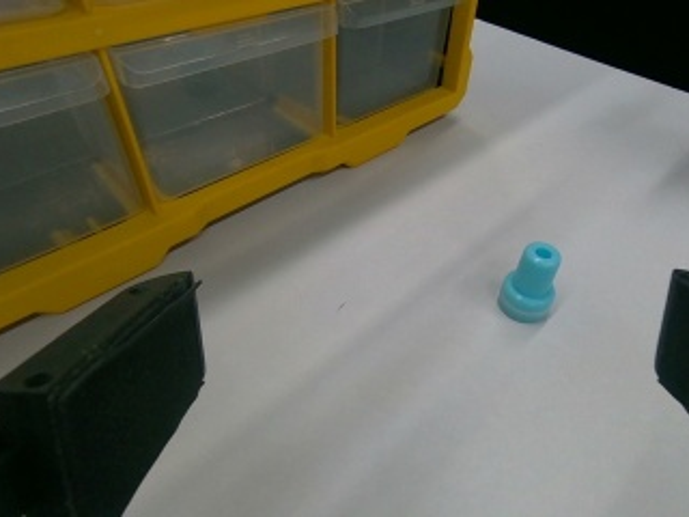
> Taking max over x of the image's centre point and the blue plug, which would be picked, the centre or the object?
the object
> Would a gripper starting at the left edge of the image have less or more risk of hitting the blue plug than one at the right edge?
less
